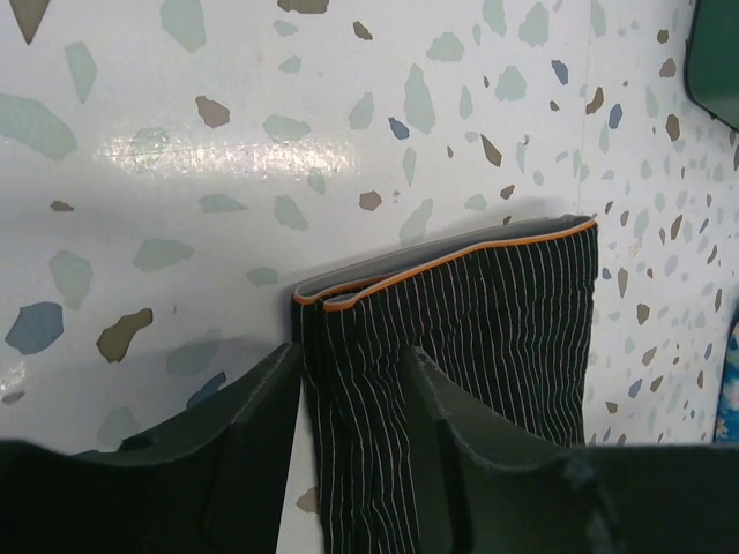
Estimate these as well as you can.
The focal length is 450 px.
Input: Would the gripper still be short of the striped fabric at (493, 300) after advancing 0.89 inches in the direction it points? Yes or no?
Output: Yes.
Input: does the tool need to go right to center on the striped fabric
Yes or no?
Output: Yes.
